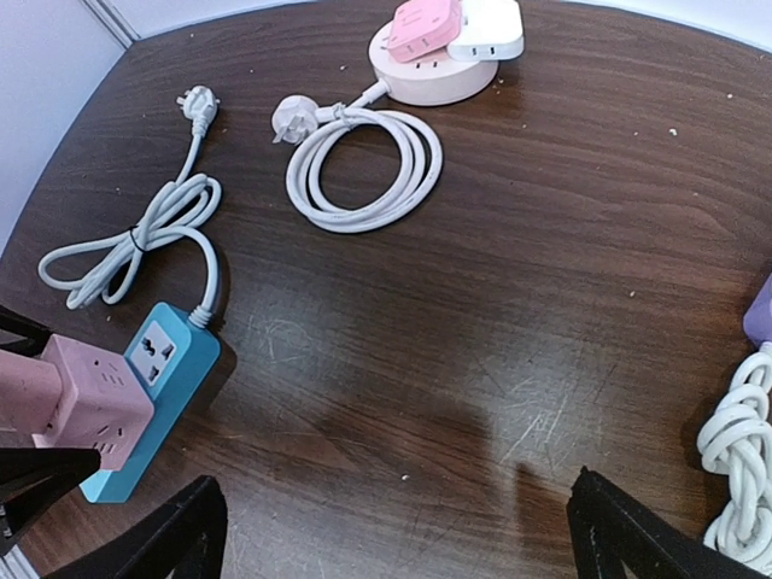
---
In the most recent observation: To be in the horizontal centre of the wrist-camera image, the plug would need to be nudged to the right.
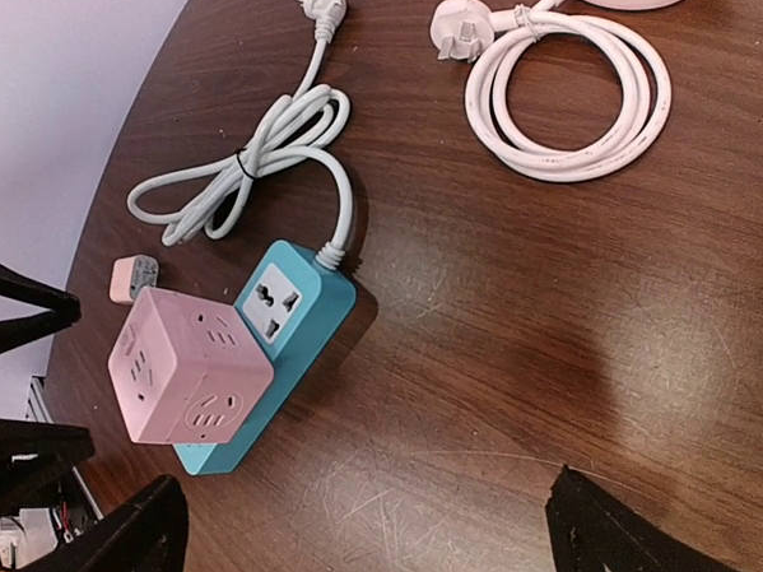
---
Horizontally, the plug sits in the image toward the left.
